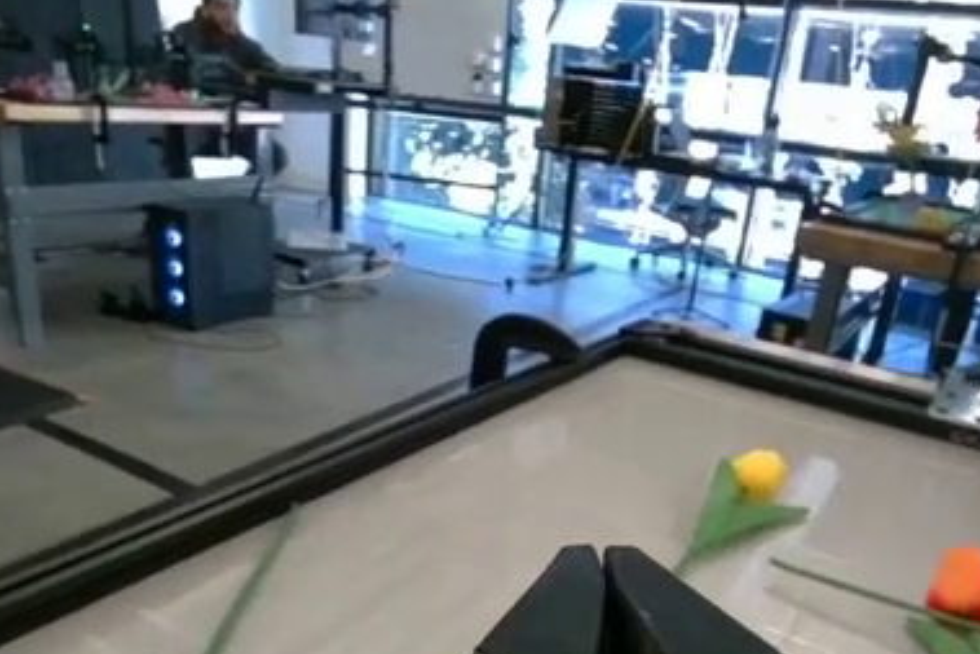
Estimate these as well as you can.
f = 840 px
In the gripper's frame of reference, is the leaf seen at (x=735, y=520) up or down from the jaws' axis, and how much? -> down by 164 mm
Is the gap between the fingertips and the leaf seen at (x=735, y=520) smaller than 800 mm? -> yes
